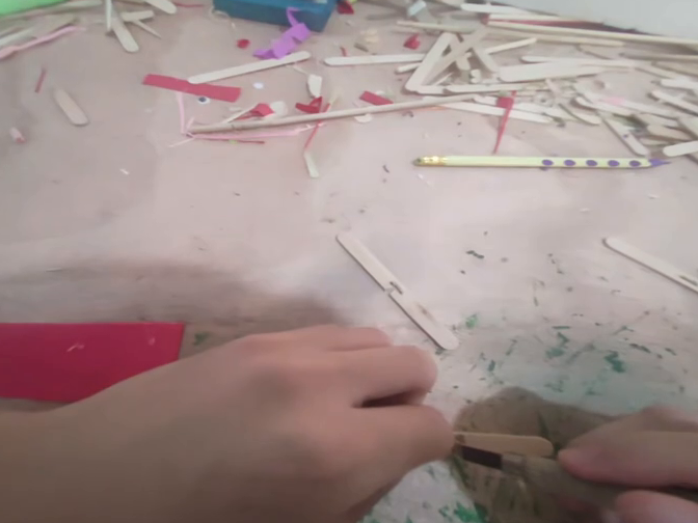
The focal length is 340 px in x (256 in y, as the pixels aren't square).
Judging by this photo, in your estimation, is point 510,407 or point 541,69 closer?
point 510,407

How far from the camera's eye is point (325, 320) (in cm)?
16.3

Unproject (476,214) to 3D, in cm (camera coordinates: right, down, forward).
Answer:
(7.2, -3.6, 20.3)

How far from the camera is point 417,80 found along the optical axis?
0.240 metres

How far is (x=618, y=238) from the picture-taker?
0.211m

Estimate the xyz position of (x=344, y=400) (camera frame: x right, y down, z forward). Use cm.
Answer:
(-0.2, 5.0, 9.3)

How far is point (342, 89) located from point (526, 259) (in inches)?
7.47

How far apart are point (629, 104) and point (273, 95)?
0.255 meters

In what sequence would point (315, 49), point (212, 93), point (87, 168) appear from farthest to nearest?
point (315, 49), point (212, 93), point (87, 168)

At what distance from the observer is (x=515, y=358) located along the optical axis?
17.0 cm

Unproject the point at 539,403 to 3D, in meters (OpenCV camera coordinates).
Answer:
(0.084, 0.085, 0.163)

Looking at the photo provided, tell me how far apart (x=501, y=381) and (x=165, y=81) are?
0.305 metres

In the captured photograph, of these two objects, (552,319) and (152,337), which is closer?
(152,337)

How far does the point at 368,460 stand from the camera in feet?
0.259

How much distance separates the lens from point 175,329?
14.8 cm

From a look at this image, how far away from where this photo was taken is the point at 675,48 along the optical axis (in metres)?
0.304

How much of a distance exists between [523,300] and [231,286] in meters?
0.149

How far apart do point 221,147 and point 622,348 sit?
25.9 centimetres

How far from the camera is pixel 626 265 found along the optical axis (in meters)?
0.204

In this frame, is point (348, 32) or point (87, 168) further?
point (348, 32)

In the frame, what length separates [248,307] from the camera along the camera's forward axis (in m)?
0.159

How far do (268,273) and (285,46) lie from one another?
8.86 inches

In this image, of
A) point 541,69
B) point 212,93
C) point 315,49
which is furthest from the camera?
point 541,69
